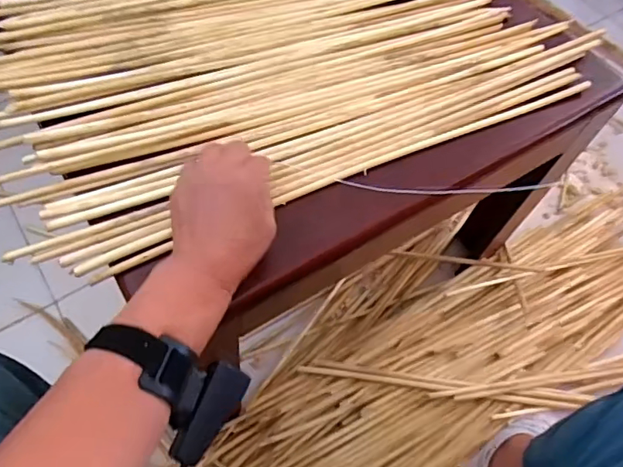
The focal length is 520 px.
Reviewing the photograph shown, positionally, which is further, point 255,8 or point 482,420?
point 482,420

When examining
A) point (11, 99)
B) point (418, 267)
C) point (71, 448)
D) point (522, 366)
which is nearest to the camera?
point (71, 448)

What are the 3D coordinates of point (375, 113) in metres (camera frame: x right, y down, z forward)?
(0.066, -0.125, 0.539)

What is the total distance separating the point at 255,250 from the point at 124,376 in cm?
12.6

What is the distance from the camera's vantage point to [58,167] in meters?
0.460

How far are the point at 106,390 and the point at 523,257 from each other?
0.843 m

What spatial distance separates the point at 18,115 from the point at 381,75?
382 mm

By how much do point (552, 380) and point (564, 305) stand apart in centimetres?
13.6

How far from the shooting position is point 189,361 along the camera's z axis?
34.0cm

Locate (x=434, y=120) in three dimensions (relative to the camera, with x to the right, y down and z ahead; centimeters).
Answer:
(12.6, -11.8, 54.5)

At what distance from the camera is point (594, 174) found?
1.153 meters

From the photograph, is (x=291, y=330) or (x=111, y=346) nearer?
(x=111, y=346)

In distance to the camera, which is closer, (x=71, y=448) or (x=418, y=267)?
(x=71, y=448)

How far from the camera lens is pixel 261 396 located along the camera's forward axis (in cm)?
77.5

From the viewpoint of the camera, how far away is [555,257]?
989 millimetres

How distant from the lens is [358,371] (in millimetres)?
799

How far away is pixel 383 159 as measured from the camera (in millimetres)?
521

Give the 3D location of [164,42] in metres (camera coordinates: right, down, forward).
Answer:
(-0.165, -0.215, 0.562)

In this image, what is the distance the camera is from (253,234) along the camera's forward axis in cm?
37.7

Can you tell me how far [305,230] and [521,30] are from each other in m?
0.373

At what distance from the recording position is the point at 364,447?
773mm

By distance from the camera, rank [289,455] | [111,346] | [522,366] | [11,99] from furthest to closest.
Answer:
1. [522,366]
2. [289,455]
3. [11,99]
4. [111,346]

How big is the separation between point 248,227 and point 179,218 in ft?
0.179
